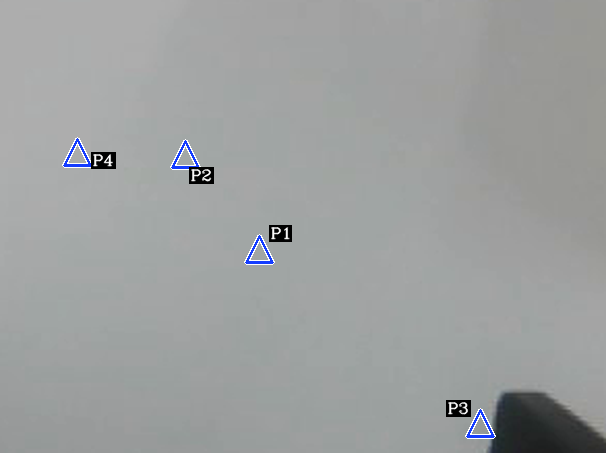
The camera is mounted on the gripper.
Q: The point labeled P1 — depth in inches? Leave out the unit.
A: 17.8
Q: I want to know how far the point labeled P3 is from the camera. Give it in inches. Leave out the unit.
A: 15.9
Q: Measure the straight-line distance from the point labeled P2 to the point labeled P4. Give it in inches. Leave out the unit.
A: 2.0
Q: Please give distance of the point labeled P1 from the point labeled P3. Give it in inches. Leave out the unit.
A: 4.6
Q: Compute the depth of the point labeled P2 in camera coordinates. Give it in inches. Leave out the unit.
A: 19.0
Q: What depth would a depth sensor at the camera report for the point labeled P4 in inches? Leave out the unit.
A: 18.9
